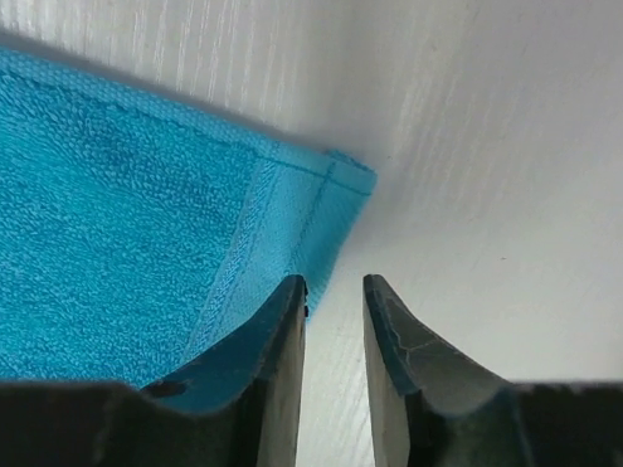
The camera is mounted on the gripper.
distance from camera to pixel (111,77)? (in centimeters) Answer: Approximately 12.4 cm
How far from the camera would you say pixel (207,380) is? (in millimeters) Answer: Approximately 79 mm
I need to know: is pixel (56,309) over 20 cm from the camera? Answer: No
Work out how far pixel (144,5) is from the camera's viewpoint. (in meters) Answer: Approximately 0.117 m
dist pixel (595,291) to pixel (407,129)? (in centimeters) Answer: Approximately 10.0 cm
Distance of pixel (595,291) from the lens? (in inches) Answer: Approximately 7.4 in
